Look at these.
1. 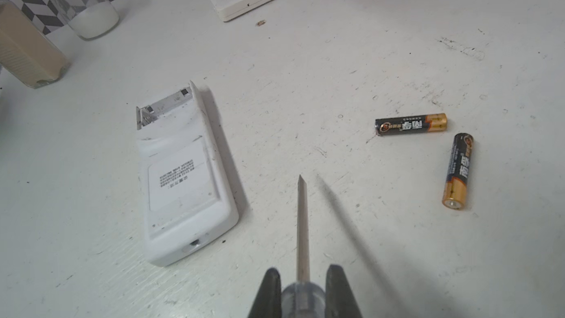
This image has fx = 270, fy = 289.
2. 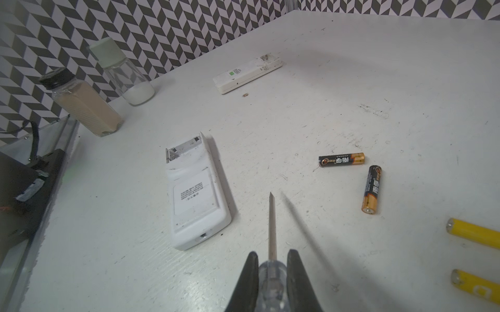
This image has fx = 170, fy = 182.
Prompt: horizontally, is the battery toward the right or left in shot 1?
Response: right

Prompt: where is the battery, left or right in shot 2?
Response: right

